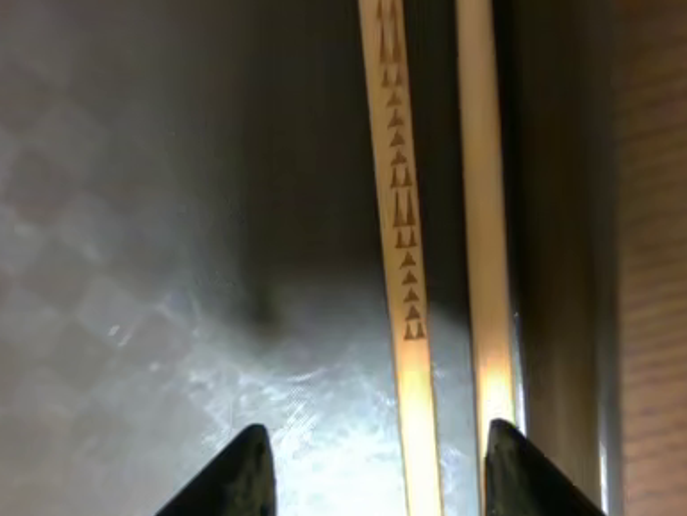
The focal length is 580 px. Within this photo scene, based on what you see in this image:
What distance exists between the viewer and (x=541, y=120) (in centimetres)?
11.0

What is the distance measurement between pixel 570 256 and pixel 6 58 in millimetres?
116

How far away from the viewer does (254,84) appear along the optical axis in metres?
0.111

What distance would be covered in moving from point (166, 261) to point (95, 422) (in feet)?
0.132

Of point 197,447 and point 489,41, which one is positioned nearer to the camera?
point 489,41

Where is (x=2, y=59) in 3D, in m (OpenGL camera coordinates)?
(-0.065, 0.038, -0.112)

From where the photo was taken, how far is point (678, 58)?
0.349ft

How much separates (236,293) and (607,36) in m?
0.087

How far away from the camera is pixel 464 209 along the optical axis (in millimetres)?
113

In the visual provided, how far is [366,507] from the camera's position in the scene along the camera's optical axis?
0.128 m

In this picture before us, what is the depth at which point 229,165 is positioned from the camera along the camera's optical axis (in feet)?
0.374

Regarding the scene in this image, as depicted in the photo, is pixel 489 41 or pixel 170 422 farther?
pixel 170 422

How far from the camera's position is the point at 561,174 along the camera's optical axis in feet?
0.366

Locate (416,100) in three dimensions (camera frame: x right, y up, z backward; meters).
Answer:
(0.014, 0.030, -0.110)

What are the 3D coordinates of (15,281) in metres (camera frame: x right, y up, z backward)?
(-0.068, -0.005, -0.122)

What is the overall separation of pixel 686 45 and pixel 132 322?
12.2 centimetres

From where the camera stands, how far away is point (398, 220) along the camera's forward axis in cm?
11.4

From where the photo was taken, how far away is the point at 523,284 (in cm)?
11.7

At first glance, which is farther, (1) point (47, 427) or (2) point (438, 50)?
(1) point (47, 427)

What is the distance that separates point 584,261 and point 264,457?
7.2 centimetres

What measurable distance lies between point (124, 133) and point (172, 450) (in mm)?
68
